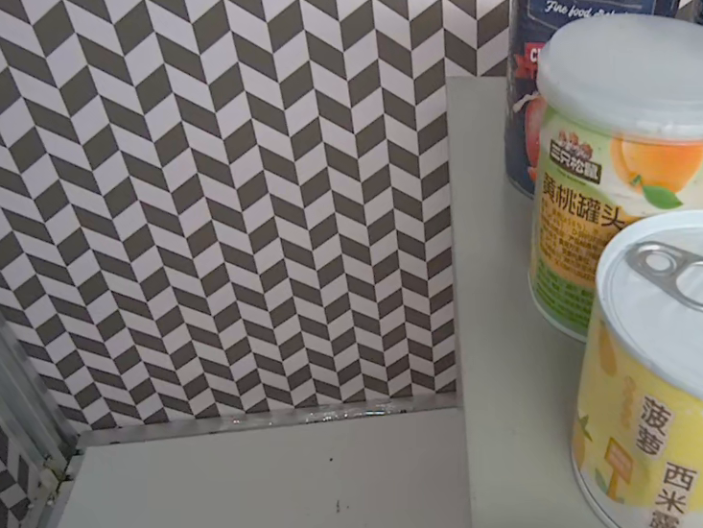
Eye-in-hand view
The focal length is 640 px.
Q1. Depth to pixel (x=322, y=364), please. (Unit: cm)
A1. 69.4 cm.

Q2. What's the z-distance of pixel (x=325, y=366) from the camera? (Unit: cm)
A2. 69.4 cm.

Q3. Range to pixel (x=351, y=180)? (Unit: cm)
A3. 58.1 cm.

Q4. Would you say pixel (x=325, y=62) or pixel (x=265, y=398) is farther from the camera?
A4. Pixel (x=265, y=398).

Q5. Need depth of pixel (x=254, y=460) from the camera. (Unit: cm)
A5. 65.9 cm.

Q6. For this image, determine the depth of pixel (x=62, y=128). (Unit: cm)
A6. 57.6 cm.

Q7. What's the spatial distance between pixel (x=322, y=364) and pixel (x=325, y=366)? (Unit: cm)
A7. 0.3 cm.

